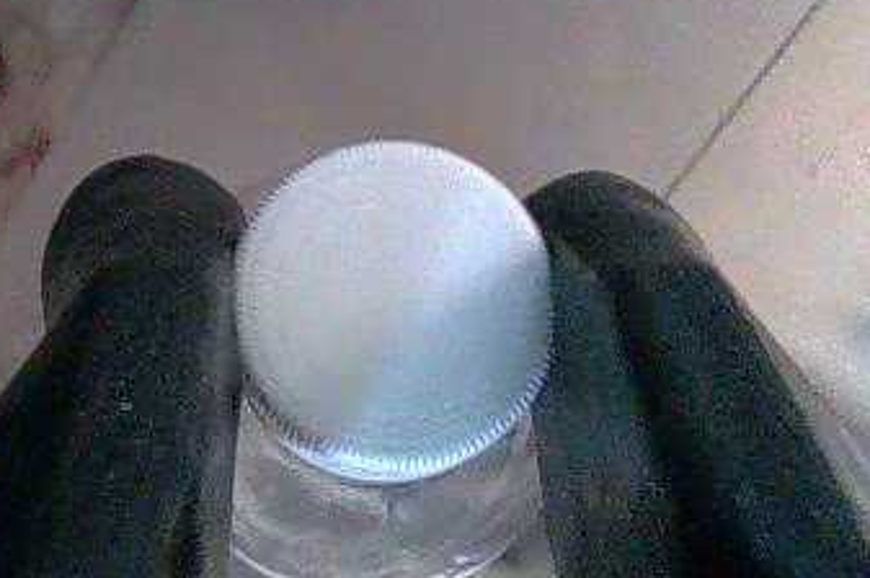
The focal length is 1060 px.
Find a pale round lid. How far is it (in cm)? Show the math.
Location: (393, 269)
Edges: (385, 142), (403, 477)
Span in the image = √((403 − 385)² + (477 − 142)²) = 335 px
Physical span ≈ 2.8 cm
Distance from the camera = focal length × physical span ÷ span in the image = 1060 × 2.8 ÷ 335 = 8.9 cm
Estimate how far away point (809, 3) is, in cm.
65.0
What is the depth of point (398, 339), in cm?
8.6
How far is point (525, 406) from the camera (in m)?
0.087
